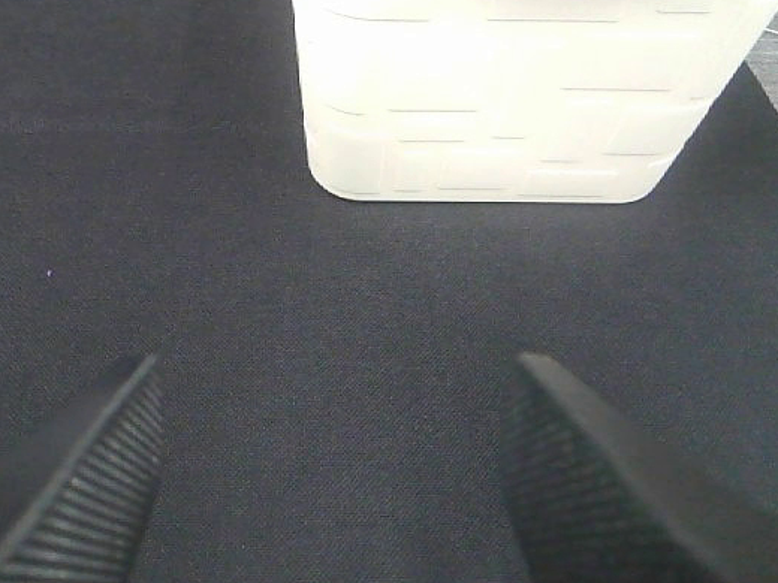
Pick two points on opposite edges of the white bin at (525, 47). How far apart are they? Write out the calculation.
True size: about 21.3 cm
Edge pixels: (296, 42), (754, 42)
Size in pixels = 754 - 296 = 458 px
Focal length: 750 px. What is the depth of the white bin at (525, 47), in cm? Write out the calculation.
Distance from the camera = focal length * true size / size in pixels = 750 * 21.3 / 458 = 34.9 cm
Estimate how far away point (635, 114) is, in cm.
38.6
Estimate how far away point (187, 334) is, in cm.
39.3
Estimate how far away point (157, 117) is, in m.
0.490
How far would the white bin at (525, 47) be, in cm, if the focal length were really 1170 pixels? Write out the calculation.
Distance from the camera = focal length * true size / size in pixels = 1170 * 21.3 / 458 = 54.4 cm
